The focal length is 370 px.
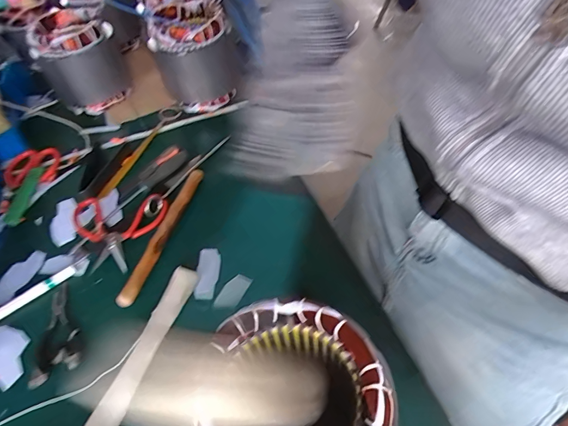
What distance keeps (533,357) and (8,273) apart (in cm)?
68.2

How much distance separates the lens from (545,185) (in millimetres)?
249

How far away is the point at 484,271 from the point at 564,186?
5.43 inches

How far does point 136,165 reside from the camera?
0.649 m

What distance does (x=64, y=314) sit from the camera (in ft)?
1.579

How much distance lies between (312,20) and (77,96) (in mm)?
745

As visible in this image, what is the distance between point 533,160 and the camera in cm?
24.9

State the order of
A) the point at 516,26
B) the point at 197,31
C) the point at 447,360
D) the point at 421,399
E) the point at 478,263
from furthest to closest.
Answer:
the point at 197,31 → the point at 447,360 → the point at 421,399 → the point at 478,263 → the point at 516,26

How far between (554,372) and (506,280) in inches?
4.89

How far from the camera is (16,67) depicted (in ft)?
2.384

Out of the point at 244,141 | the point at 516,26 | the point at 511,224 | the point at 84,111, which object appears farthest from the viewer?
the point at 84,111

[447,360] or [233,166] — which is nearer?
[233,166]

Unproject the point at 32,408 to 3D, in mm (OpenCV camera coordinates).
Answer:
(-295, 228, 413)

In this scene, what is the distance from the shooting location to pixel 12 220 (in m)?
0.572

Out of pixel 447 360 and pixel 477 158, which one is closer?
pixel 477 158

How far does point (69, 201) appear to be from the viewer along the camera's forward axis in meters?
0.579

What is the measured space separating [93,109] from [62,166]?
15.8 cm

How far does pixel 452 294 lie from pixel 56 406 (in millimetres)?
471

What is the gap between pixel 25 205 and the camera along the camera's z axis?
598 mm

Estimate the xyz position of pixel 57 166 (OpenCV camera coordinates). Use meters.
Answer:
(-0.419, -0.086, 0.655)

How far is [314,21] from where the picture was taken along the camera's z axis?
0.249 metres

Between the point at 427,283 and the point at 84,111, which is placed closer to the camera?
the point at 427,283

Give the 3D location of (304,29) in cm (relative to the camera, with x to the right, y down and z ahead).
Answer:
(1.3, -12.5, 24.9)
